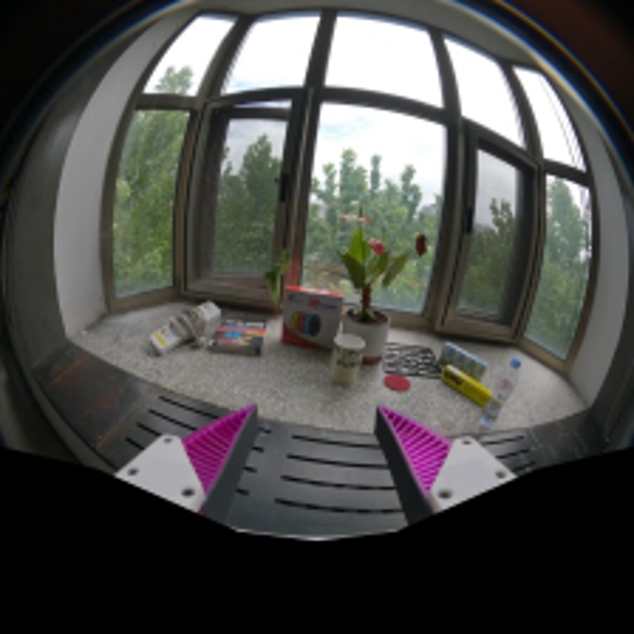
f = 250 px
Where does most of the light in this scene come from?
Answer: Most of it is daylight coming through the windows.
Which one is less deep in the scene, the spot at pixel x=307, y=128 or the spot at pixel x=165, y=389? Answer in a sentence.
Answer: The spot at pixel x=307, y=128 and the spot at pixel x=165, y=389 differ in depth, and the closer of them is the spot at pixel x=165, y=389.
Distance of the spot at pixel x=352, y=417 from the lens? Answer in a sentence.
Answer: In camera coordinates, the spot at pixel x=352, y=417 has a depth of 23.2 inches.
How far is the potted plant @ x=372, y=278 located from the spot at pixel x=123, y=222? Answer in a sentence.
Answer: A string stretched from the potted plant @ x=372, y=278 to the spot at pixel x=123, y=222 would measure 46.8 inches.
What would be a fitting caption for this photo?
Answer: A gripper with magenta-lined fingers faces a window sill scattered with assorted items.
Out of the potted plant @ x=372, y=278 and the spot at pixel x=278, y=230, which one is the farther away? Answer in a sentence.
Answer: From the camera's viewpoint, the farther of the potted plant @ x=372, y=278 and the spot at pixel x=278, y=230 is the spot at pixel x=278, y=230.
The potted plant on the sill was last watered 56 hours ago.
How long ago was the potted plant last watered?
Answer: It was last watered 56 hours ago.
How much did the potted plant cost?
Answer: Can't tell from the photo
